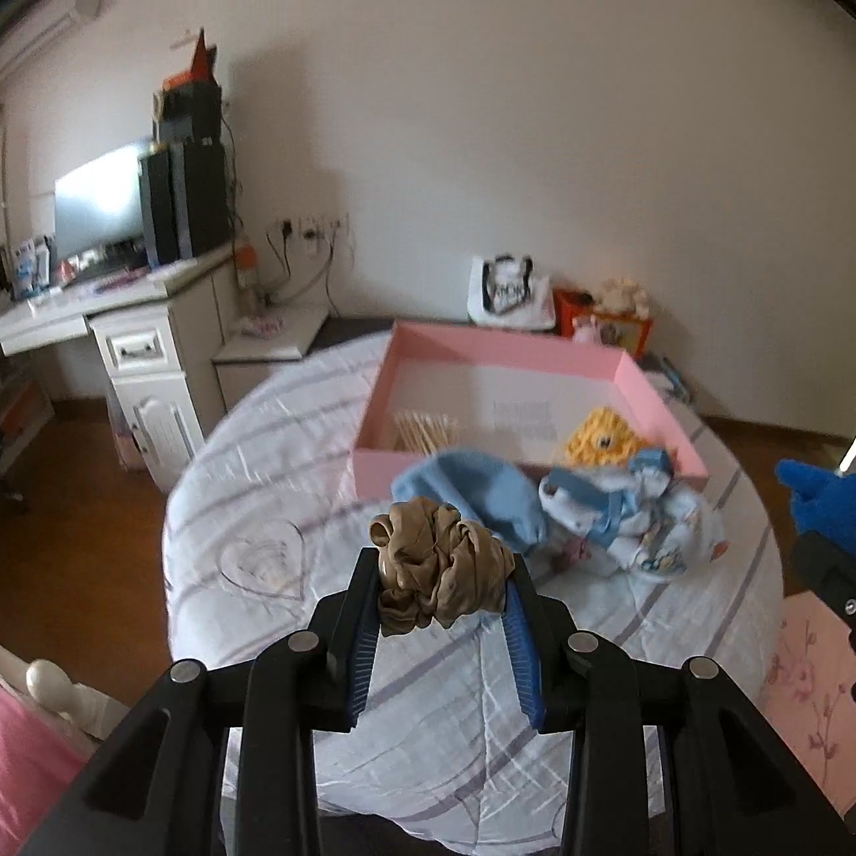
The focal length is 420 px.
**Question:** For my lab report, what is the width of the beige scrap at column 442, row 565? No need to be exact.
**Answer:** About 4 centimeters.

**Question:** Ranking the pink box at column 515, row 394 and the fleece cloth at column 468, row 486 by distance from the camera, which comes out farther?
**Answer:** The pink box is farther.

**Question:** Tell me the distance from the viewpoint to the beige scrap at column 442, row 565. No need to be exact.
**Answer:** About 11 centimeters.

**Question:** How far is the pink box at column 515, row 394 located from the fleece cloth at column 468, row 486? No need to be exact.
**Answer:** Somewhere around 24 centimeters.

